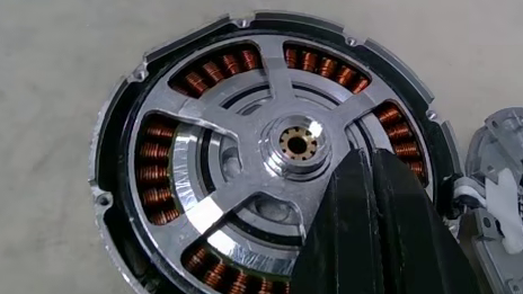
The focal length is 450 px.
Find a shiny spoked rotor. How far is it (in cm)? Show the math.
Position in the image: (223, 139)
Opposite edges: (134, 288), (373, 43)
Apparent size = √((373 − 134)² + (288 − 43)²) = 342 px
Physical size ≈ 8.0 cm
Depth = focal length × physical size ÷ apparent size = 450 × 8.0 ÷ 342 = 10.5 cm
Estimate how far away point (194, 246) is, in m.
0.095
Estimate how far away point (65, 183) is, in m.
0.109
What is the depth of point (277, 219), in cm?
9.9
